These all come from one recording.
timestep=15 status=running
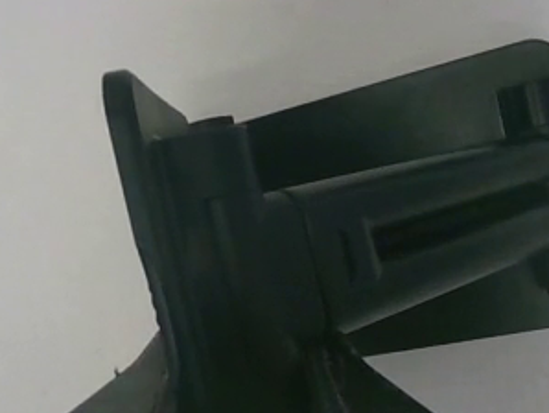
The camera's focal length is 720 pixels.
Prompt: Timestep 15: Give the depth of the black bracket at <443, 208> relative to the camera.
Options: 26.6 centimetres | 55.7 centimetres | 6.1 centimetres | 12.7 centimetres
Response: 12.7 centimetres

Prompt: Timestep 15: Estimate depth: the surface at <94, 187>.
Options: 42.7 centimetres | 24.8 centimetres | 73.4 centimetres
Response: 24.8 centimetres

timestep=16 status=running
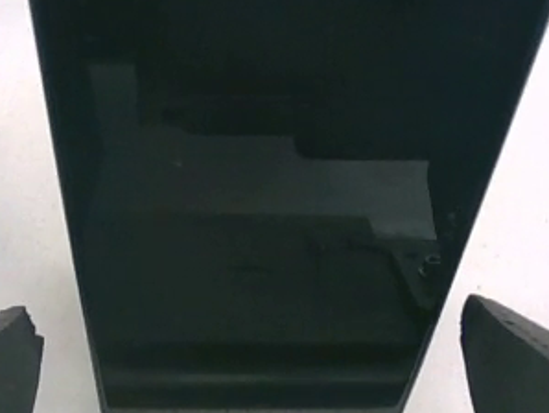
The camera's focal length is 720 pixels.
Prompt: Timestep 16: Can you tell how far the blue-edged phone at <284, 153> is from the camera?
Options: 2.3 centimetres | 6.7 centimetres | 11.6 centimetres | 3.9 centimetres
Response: 11.6 centimetres

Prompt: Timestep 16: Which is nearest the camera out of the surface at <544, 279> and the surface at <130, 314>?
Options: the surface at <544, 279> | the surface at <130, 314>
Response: the surface at <130, 314>

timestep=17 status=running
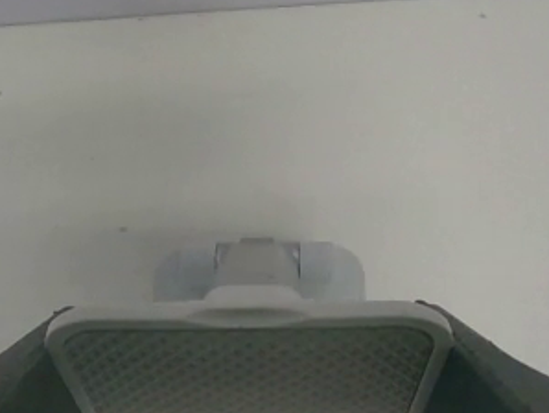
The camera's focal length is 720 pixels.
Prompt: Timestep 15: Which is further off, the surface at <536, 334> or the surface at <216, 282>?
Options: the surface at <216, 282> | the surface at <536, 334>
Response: the surface at <536, 334>

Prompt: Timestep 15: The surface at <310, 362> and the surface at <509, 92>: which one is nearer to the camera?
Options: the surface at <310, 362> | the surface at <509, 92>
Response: the surface at <310, 362>

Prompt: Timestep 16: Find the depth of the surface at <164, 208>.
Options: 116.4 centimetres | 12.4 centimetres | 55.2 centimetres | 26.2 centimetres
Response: 12.4 centimetres

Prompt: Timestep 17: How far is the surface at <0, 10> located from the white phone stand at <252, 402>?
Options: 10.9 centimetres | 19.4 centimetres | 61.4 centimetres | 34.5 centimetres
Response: 19.4 centimetres

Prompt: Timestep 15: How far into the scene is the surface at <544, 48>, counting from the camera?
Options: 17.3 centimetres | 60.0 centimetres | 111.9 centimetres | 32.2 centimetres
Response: 17.3 centimetres

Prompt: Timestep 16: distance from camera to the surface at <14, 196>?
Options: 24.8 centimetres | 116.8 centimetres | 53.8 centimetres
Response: 24.8 centimetres

